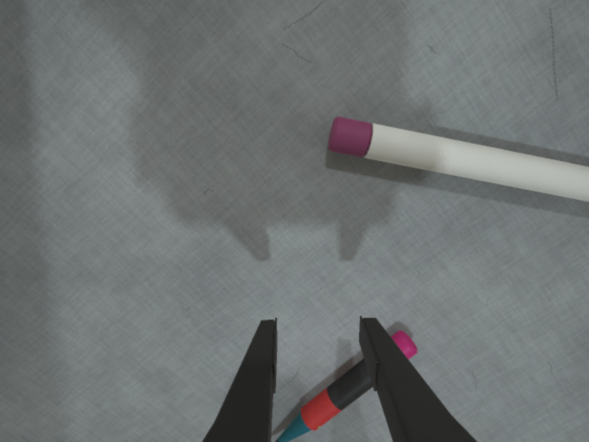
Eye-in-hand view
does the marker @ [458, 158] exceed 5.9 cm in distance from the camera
yes
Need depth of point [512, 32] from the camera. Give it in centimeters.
14 cm
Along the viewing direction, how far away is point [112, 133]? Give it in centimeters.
15 cm
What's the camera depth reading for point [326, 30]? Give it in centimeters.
14 cm
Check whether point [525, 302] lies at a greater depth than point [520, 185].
yes
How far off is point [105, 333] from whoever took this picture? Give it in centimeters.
18 cm
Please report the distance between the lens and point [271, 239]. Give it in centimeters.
16 cm
